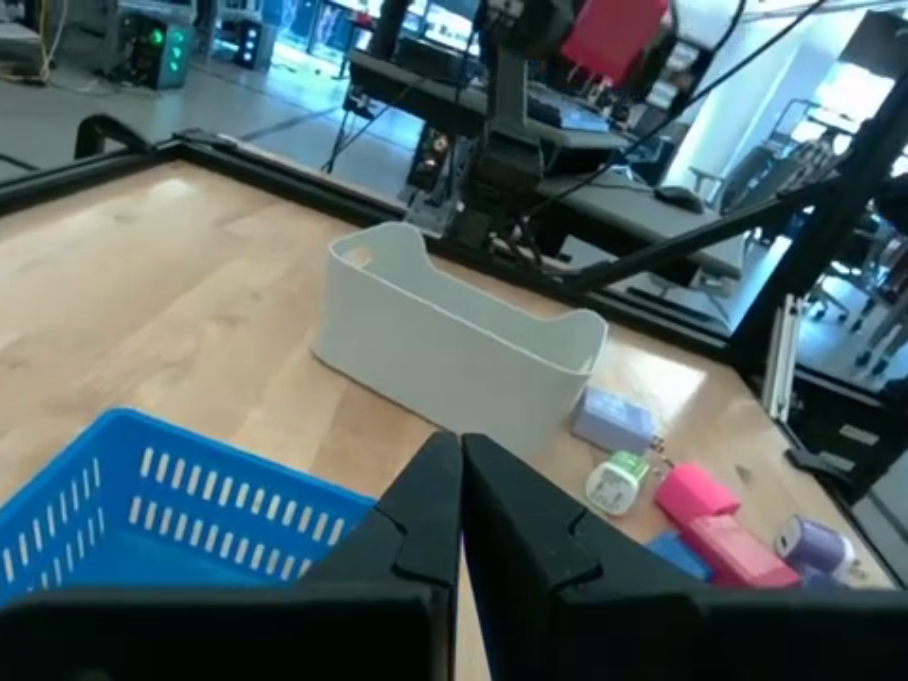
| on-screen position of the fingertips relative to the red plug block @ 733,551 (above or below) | above |
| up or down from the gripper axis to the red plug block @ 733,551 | down |
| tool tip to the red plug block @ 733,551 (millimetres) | 338 |
